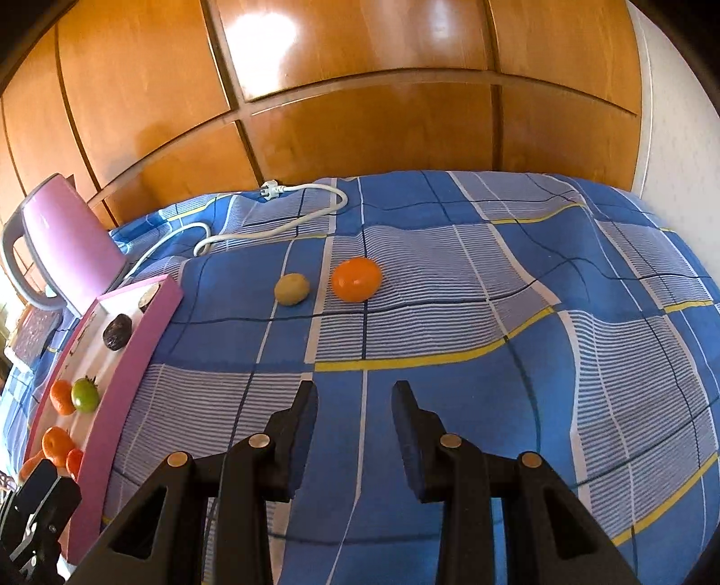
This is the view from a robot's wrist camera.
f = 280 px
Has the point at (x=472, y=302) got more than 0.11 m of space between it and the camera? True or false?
true
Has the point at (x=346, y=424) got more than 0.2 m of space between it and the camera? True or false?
false
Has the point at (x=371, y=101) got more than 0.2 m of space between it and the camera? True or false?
true
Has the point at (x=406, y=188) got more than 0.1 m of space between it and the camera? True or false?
true
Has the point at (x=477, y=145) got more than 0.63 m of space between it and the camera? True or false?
false
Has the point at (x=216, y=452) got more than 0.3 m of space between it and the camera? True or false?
false
